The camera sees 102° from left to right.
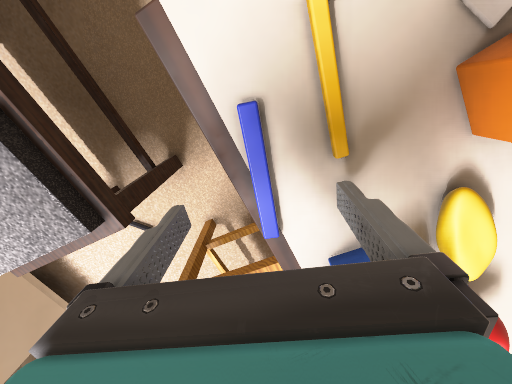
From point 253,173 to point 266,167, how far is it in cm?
1.1

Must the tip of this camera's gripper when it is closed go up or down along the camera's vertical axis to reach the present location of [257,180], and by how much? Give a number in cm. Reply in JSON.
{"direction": "up", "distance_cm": 1.9}

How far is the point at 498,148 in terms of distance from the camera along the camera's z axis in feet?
0.479

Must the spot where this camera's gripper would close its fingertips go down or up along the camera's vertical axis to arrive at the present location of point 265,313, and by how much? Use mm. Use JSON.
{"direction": "down", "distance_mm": 21}

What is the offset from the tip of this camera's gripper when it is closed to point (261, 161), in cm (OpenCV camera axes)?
(0.2, -3.2, -0.4)

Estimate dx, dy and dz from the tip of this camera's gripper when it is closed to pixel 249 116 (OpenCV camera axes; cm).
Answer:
(-0.7, -6.0, -1.7)

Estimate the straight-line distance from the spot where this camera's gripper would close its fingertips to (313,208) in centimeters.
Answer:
5.0

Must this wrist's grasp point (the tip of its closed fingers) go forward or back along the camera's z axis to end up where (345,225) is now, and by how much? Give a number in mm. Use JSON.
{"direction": "forward", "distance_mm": 26}

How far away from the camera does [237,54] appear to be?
0.419ft

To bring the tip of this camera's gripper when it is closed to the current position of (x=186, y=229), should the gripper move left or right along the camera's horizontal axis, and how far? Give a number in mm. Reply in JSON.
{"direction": "left", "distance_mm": 54}

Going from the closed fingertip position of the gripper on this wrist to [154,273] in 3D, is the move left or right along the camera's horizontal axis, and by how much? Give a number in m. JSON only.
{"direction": "left", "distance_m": 0.056}

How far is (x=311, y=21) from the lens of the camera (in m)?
0.115

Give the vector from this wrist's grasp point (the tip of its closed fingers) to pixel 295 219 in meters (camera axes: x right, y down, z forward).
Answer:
(0.032, 0.014, 0.025)

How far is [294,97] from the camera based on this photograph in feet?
0.449

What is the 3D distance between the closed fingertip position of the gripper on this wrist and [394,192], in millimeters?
108

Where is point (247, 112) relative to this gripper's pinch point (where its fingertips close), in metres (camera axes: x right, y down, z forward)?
(-0.008, -0.062, -0.018)

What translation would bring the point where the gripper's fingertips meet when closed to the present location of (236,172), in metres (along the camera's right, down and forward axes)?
(-0.018, -0.025, 0.009)

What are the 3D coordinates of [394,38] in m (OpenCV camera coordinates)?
(0.081, -0.090, 0.121)

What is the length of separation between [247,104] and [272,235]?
0.344ft
